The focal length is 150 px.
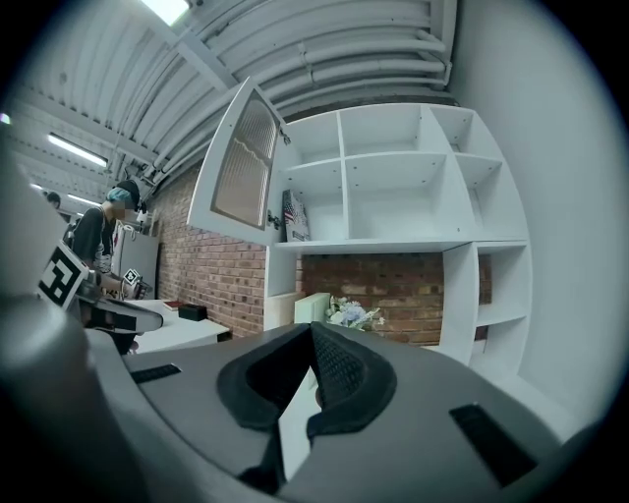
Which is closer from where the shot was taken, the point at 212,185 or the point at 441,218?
the point at 212,185

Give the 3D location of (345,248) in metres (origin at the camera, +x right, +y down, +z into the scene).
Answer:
(0.114, -0.003, 0.519)

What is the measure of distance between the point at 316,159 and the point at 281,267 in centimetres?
65.1

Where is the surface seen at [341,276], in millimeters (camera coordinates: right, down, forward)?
(143, 140, 735)

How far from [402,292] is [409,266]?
126mm

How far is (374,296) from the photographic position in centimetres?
66.9

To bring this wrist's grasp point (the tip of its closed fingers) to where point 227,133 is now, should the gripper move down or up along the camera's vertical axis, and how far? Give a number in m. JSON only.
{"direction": "up", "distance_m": 0.389}

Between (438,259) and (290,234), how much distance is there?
27.73 inches

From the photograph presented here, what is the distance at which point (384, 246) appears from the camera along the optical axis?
1.522 feet

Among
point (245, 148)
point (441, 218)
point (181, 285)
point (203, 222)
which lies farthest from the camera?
point (181, 285)

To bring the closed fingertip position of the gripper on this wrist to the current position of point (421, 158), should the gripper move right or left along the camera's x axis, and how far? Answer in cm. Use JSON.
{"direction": "right", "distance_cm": 40.6}

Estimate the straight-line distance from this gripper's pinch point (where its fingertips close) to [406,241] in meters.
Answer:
0.41

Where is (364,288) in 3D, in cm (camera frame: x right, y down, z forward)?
(24.8, 19.3, 69.1)

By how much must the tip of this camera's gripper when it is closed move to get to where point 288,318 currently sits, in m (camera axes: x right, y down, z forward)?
(-0.082, 0.199, 0.395)

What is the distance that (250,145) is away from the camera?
0.42 metres

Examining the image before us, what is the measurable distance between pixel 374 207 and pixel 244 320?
1.04 metres

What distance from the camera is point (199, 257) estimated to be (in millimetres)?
1138

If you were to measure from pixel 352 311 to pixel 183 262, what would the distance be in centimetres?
164.7

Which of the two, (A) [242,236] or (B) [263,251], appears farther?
(B) [263,251]

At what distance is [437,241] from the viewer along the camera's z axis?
1.191 feet

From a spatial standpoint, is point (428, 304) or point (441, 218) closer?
point (441, 218)

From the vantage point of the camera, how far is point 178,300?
3.908 ft

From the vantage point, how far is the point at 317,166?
0.54m

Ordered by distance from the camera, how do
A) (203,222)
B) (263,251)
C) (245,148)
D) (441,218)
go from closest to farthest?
(203,222)
(245,148)
(441,218)
(263,251)

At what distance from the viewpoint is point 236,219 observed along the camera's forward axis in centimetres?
38.7

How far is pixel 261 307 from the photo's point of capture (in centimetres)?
85.6

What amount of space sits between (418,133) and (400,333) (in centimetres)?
100.5
